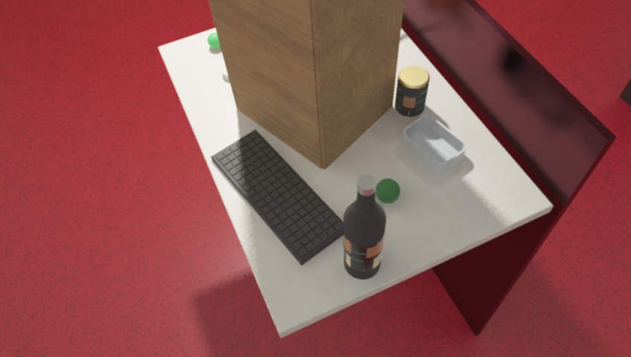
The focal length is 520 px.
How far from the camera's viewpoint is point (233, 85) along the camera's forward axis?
124.3cm

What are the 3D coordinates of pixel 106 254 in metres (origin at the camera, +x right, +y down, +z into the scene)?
(-0.872, 0.319, 2.158)

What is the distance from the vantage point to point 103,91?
269.4 centimetres

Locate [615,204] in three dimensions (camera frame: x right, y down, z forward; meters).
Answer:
(1.263, 0.108, 2.171)

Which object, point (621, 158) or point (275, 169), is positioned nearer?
point (275, 169)

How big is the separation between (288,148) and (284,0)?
442mm

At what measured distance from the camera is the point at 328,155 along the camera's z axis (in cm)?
117.7

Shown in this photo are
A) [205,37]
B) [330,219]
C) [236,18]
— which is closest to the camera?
[236,18]

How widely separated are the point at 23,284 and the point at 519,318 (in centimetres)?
195.7

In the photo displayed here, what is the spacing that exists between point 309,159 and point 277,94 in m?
0.186

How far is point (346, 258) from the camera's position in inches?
39.78

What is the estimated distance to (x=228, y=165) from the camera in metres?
1.205

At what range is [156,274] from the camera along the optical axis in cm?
209.5

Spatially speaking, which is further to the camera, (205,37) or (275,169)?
(205,37)

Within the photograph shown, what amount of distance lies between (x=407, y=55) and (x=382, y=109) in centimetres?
23.2

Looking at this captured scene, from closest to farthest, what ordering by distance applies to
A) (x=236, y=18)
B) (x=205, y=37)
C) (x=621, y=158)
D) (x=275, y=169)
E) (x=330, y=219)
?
(x=236, y=18)
(x=330, y=219)
(x=275, y=169)
(x=205, y=37)
(x=621, y=158)

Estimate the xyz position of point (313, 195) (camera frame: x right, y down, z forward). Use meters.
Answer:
(-0.004, 0.039, 1.146)

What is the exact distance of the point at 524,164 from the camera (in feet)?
3.939

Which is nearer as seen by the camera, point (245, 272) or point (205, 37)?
point (205, 37)

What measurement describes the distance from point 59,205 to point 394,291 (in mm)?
1516

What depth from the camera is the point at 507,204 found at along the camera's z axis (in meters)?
1.129

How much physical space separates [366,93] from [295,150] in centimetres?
22.1

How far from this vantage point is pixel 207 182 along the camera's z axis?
2.337 metres
